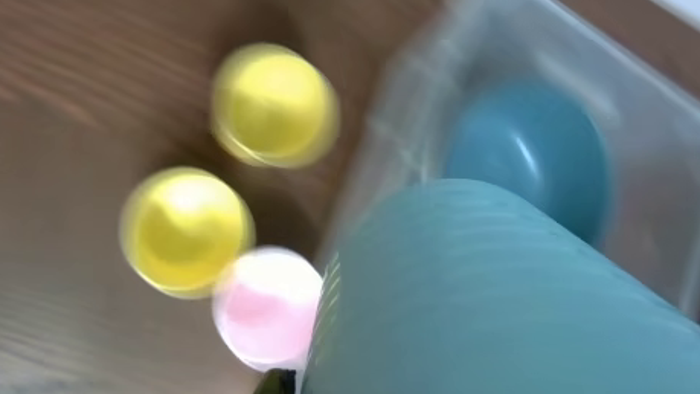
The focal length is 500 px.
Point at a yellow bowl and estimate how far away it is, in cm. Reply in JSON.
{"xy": [185, 225], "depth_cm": 33.5}
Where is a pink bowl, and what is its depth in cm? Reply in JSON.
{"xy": [269, 287], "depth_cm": 33.9}
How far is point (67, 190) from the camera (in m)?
0.369
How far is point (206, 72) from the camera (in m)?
0.401
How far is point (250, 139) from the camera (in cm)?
33.5
